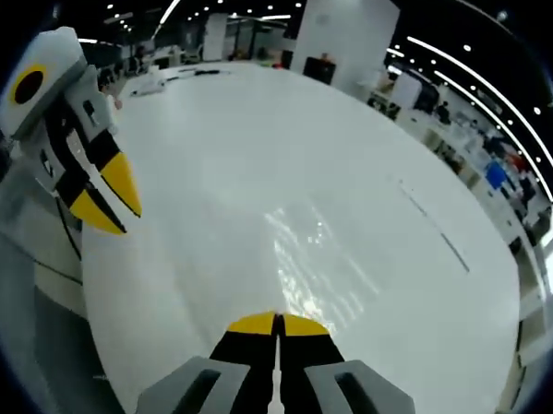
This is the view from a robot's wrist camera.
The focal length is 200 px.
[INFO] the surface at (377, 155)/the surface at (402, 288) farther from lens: the surface at (377, 155)
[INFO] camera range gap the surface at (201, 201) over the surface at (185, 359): 128 millimeters
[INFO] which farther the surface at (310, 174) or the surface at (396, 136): the surface at (396, 136)
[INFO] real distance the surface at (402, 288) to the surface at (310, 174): 236 millimeters
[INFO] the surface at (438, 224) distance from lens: 327 millimeters
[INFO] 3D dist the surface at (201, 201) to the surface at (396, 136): 771 millimeters
